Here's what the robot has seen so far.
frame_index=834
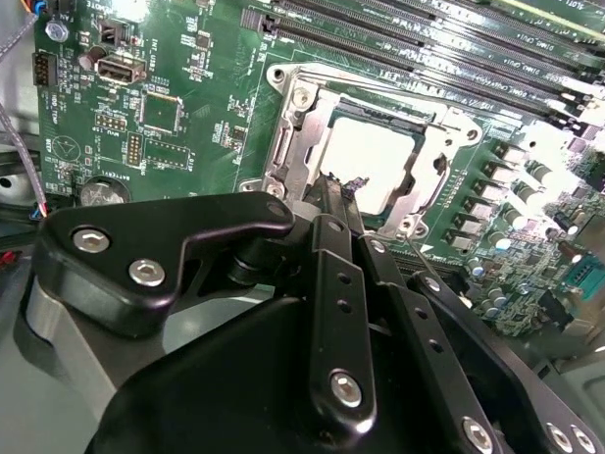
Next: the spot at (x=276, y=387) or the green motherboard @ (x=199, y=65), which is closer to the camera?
the spot at (x=276, y=387)
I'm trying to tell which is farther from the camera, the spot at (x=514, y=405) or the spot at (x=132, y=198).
the spot at (x=132, y=198)
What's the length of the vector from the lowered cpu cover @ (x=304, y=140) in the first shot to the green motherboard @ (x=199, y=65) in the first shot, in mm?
54 mm
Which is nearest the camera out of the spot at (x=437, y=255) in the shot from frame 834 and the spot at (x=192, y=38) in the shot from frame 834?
the spot at (x=192, y=38) in the shot from frame 834
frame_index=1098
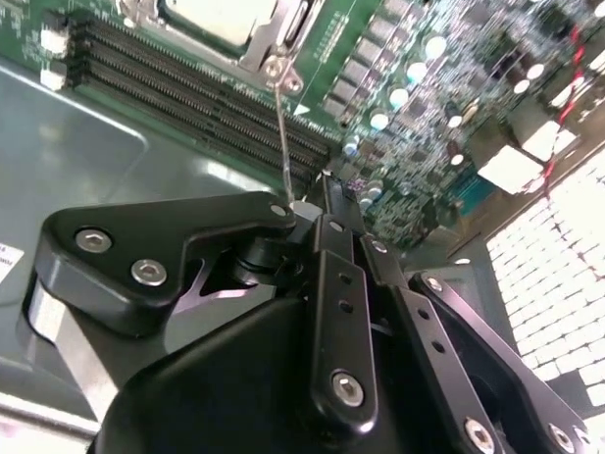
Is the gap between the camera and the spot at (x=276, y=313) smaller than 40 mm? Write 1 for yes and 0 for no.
0
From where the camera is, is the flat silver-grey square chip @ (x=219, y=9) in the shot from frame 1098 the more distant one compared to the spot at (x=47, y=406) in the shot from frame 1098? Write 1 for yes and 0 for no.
1
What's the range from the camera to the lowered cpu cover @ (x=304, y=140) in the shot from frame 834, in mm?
172 mm
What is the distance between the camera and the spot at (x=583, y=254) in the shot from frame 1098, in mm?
142 mm
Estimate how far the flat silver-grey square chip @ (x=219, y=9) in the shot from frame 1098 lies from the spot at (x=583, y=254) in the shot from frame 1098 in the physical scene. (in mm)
174 mm
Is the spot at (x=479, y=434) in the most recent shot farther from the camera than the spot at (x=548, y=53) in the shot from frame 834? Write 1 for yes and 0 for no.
0
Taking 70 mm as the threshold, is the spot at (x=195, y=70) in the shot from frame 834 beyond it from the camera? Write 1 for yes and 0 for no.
1
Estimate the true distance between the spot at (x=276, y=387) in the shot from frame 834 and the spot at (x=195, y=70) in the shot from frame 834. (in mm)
138 mm
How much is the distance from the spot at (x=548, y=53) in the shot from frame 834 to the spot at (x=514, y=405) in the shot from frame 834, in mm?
147 mm
